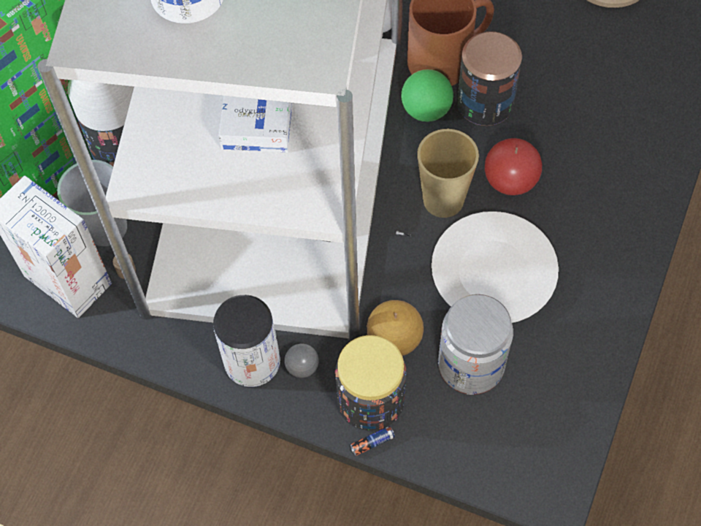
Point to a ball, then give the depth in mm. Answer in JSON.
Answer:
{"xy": [427, 95], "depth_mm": 1550}

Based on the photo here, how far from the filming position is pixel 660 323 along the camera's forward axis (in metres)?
2.432

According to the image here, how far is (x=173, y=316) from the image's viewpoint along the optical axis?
147.9 cm

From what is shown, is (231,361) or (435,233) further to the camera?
(435,233)

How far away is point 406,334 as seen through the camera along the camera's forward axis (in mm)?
1407

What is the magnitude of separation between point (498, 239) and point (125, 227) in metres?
0.466

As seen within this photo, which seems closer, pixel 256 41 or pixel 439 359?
pixel 256 41

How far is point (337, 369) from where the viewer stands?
135.0 centimetres

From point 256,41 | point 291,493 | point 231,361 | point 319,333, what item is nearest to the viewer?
point 256,41

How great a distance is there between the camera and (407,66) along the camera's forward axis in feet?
5.400

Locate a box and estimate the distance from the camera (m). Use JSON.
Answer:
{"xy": [52, 246], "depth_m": 1.344}

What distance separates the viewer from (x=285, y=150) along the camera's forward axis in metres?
1.275

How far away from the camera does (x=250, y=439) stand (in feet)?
7.669

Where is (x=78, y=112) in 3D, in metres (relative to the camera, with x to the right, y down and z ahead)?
(-0.315, -0.174, 1.414)

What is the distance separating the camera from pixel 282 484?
7.532ft

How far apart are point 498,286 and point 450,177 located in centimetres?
15.7

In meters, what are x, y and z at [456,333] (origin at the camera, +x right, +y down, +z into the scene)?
(0.116, 0.077, 1.333)

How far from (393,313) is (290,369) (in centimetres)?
13.6

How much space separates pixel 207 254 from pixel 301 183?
281mm
